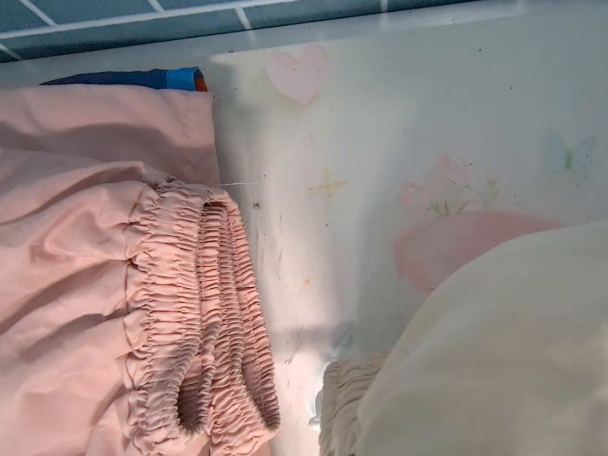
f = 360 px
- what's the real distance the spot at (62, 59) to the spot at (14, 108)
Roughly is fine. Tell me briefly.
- About 6 cm, straight-line.
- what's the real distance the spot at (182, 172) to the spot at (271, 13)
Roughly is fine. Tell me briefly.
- About 13 cm, straight-line.
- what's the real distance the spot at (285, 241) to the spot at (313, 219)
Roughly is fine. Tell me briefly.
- About 3 cm, straight-line.
